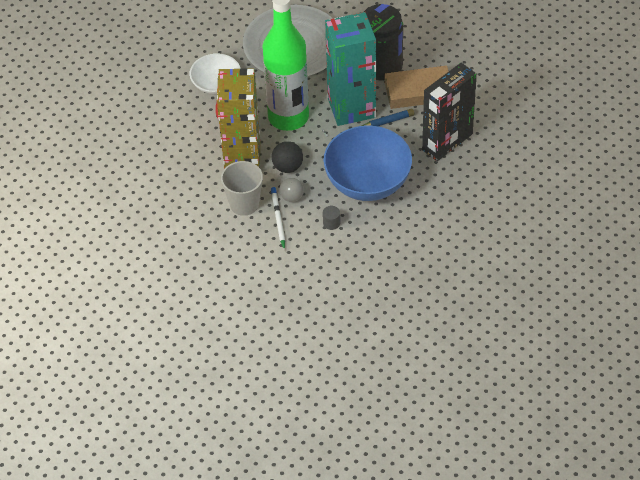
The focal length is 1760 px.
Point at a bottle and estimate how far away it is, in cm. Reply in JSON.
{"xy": [285, 71], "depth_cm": 308.7}
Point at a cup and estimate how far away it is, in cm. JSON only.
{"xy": [242, 186], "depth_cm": 311.4}
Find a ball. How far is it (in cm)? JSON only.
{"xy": [291, 189], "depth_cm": 308.3}
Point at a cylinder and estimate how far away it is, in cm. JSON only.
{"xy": [331, 217], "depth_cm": 305.4}
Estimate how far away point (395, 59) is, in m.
3.242
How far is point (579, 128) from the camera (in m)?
3.200
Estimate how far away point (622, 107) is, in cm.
322.7
